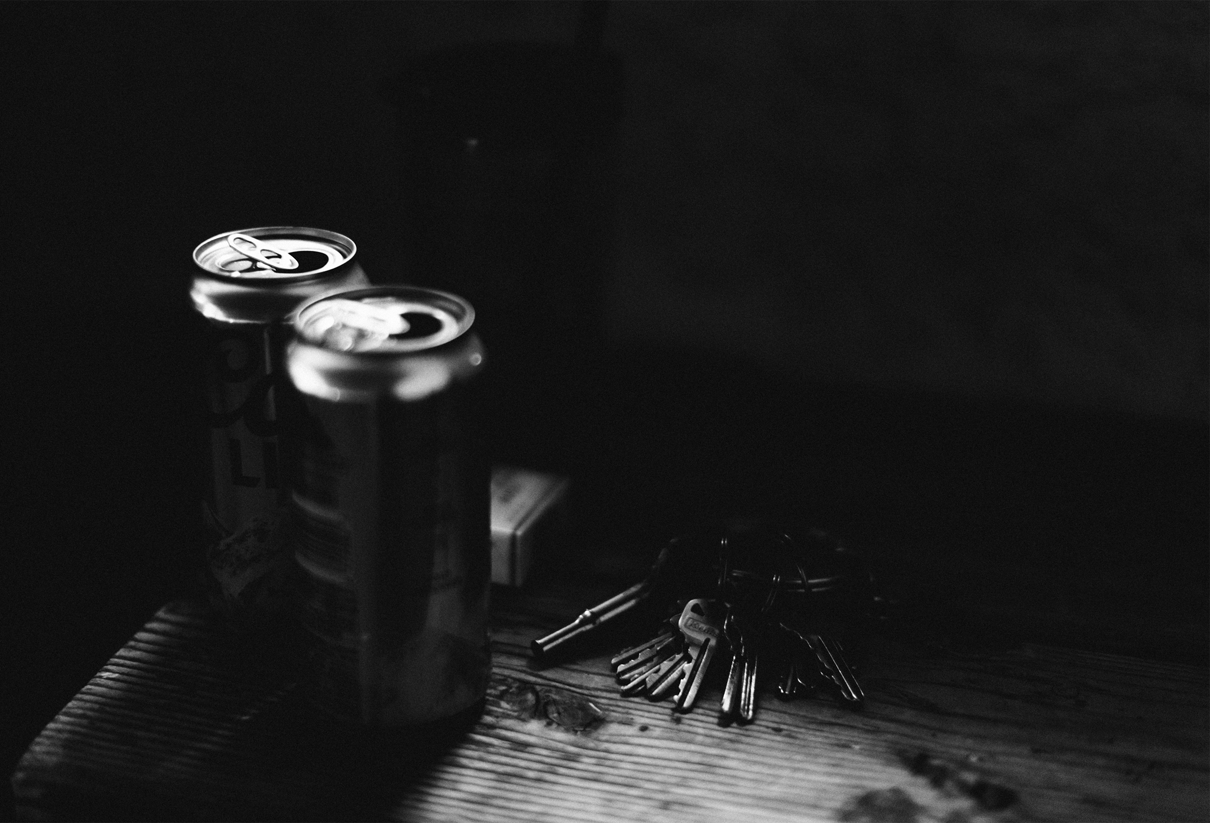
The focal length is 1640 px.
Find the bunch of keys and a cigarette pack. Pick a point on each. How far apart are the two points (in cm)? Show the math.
Bunch of keys: at (741, 619), depth ≈ 56.8 cm
Cigarette pack: at (520, 518), depth ≈ 61.2 cm
Offset in the image plane ≈ 8.5 cm
Depth offset = 61.2 − 56.8 = 4.4 cm
Total distance = √(offset in the image plane² + depth offset²) = √(8.5² + 4.4²) = 9.6 cm
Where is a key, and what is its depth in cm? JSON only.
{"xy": [703, 653], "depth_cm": 55.6}
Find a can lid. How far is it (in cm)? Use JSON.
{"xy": [384, 320], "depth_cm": 49.0}
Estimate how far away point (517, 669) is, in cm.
56.2
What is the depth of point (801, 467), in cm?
73.7
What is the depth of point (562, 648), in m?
0.565
